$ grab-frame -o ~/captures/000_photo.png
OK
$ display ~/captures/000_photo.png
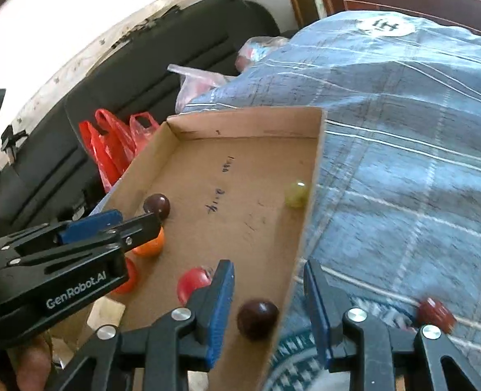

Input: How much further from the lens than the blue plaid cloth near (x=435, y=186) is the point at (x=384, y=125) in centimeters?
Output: 5.9
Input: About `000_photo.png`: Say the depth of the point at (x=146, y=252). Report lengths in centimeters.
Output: 20.6
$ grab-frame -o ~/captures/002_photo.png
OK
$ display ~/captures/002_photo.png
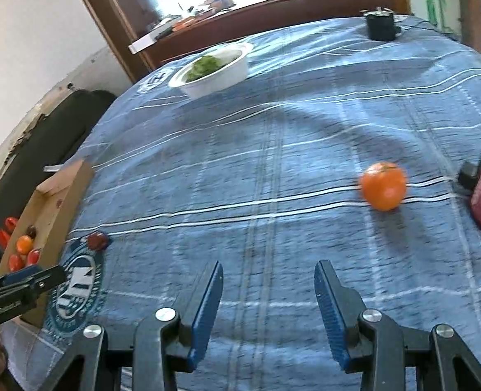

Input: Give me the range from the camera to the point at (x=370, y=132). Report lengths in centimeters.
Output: 20.0
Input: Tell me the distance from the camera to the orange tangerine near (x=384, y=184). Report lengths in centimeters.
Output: 14.2
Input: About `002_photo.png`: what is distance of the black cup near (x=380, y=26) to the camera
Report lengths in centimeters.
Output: 31.9
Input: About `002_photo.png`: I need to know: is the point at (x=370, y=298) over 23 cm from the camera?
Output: Nope
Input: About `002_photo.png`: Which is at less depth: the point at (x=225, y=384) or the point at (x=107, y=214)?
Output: point at (x=225, y=384)
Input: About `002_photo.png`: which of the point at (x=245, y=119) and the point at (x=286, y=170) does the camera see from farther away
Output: point at (x=245, y=119)
